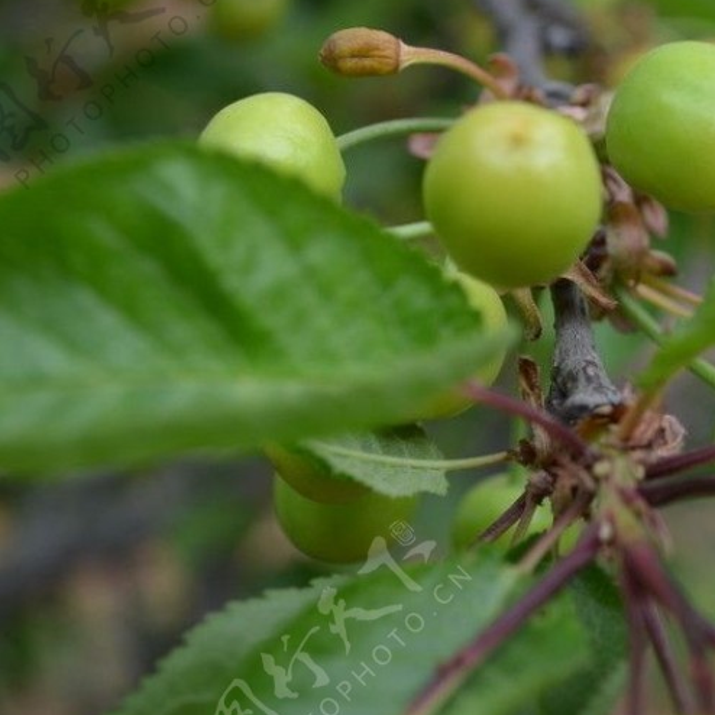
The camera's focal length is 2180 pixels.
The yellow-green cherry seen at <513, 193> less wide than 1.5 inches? Yes
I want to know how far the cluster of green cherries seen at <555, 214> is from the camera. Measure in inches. I'd estimate 7.0 inches.
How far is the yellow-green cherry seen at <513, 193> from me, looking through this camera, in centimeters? Estimated at 17.6 centimeters.
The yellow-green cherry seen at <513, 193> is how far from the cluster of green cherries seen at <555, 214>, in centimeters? That's roughly 0.4 centimeters.
